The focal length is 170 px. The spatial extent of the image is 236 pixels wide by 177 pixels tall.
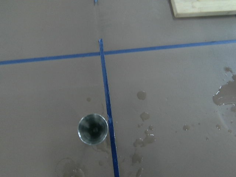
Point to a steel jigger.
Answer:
(93, 128)

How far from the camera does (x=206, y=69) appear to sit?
44.0 cm

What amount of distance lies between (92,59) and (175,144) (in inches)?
11.07

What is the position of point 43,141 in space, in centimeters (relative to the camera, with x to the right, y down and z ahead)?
(-16.2, 11.3, 37.0)

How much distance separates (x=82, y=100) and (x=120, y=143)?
0.426 ft

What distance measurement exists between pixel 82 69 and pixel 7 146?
234 millimetres

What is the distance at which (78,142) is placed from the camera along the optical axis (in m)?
0.374

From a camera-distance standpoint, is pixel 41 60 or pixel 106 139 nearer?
pixel 106 139

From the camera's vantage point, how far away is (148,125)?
1.291 ft

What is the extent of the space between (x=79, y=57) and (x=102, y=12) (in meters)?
0.147

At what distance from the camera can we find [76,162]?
363 mm

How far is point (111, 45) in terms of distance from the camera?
1.448 feet

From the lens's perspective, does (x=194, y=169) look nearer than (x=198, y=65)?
Yes

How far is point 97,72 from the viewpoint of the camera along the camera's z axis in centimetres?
42.0

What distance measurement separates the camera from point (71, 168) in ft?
1.181

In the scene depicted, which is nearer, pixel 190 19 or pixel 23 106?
pixel 23 106

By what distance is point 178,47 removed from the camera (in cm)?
45.2

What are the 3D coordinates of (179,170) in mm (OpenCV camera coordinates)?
(133, 176, 371)
